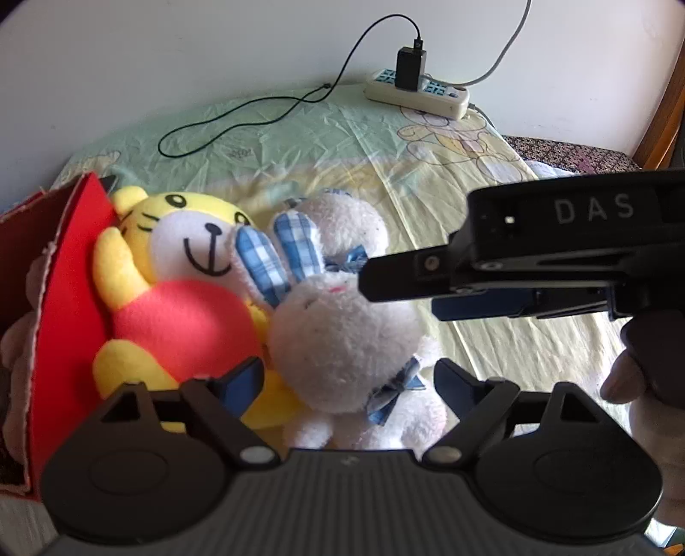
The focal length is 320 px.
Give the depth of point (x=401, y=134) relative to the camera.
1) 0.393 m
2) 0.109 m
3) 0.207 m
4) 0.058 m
1) 0.393 m
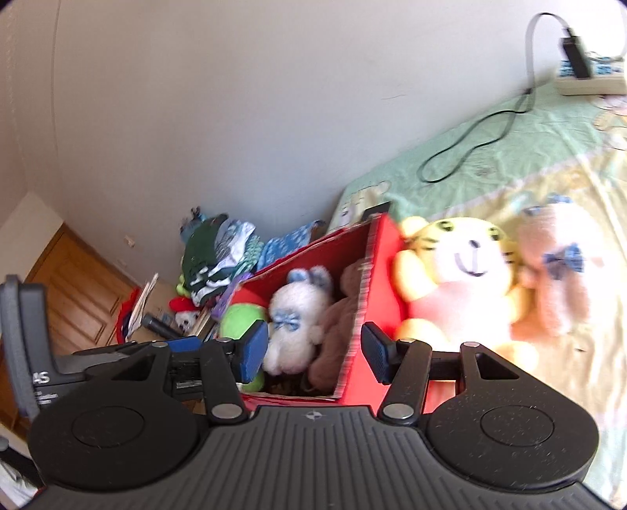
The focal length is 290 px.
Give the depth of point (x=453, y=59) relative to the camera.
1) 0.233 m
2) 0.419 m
2) 0.419 m
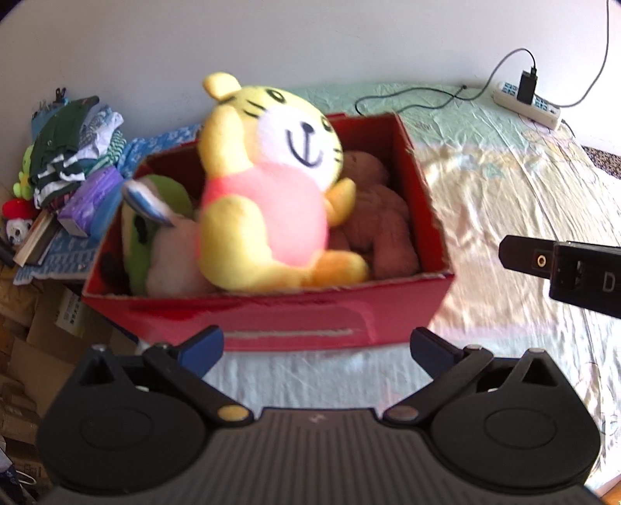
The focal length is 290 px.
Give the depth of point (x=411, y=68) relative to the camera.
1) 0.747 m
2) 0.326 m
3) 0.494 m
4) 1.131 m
3) 0.494 m
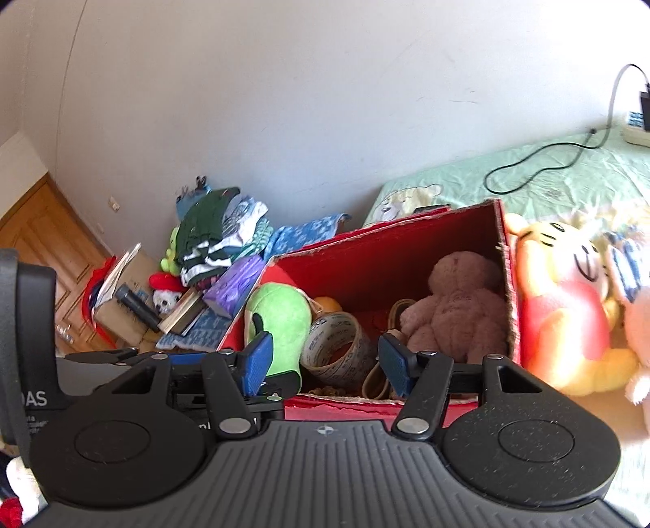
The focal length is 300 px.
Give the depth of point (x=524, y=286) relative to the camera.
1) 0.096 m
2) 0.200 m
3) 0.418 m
2) 0.200 m
